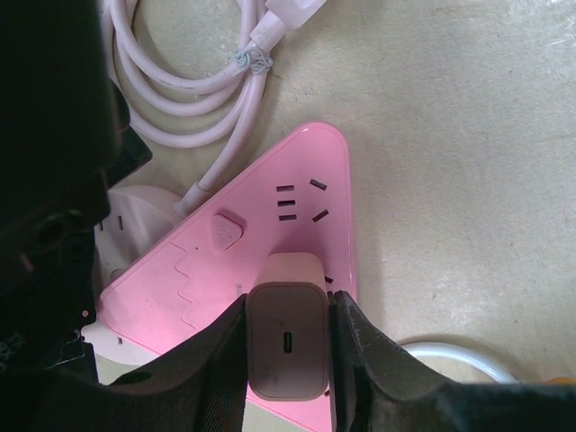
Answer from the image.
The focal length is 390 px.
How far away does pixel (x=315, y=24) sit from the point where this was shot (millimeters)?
176 mm
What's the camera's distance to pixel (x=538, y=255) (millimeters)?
172 mm
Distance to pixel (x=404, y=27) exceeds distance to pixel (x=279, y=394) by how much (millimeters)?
43 mm
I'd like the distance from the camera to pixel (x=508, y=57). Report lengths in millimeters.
156 mm
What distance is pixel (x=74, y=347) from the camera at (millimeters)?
164 mm
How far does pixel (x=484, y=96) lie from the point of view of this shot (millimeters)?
162 mm
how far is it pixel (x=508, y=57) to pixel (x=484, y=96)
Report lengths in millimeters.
18 mm
